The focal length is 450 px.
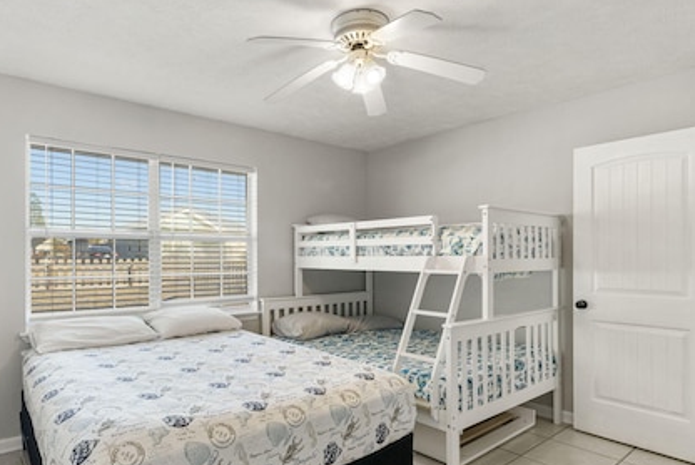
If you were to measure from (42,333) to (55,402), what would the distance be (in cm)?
108

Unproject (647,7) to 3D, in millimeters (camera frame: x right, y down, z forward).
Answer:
(1440, -1084, 2433)

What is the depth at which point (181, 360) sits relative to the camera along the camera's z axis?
2531mm

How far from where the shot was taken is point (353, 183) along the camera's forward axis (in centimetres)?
512

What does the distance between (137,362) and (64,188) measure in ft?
5.05

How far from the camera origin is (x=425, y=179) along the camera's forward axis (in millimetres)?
4667

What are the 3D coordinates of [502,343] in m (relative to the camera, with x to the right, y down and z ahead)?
(1.02, 0.76, 3.11)

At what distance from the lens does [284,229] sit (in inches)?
173

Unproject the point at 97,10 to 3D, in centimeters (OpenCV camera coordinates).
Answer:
(-125, -109, 219)

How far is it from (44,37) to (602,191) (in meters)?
3.69

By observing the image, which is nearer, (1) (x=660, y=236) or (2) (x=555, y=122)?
(1) (x=660, y=236)

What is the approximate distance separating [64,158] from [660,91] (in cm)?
422

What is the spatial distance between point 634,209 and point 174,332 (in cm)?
329

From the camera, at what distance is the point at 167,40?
2514 millimetres

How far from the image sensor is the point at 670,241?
3128 mm

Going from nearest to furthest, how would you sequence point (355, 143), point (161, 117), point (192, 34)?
point (192, 34), point (161, 117), point (355, 143)

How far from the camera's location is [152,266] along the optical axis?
3.54 metres

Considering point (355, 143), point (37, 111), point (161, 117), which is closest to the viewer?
point (37, 111)

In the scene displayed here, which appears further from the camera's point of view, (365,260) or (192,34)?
(365,260)

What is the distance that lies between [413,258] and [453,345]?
85cm

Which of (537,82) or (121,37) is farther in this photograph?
(537,82)

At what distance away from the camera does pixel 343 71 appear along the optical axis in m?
2.39

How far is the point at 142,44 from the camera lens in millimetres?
2541
